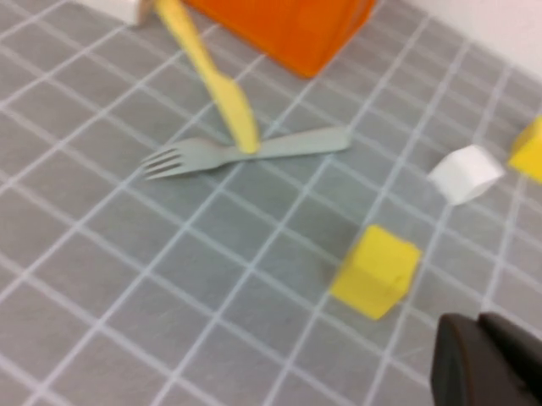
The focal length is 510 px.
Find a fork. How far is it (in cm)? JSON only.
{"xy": [189, 156], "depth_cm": 32.7}
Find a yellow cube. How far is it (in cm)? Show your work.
Pixel: (373, 279)
Endpoints: (357, 310), (397, 238)
Size in the image = √((397 − 357)² + (310 − 238)²) = 82 px
True size ≈ 5.1 cm
Depth = focal length × true size ÷ size in the image = 510 × 5.1 ÷ 82 = 31.7 cm
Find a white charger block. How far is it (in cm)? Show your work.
Pixel: (469, 171)
Endpoints: (443, 194), (488, 153)
Size in the image = √((488 − 443)² + (194 − 153)²) = 61 px
True size ≈ 4.5 cm
Depth = focal length × true size ÷ size in the image = 510 × 4.5 ÷ 61 = 37.6 cm
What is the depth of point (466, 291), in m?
0.348
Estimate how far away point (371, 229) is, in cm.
30.7
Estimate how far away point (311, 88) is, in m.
0.418
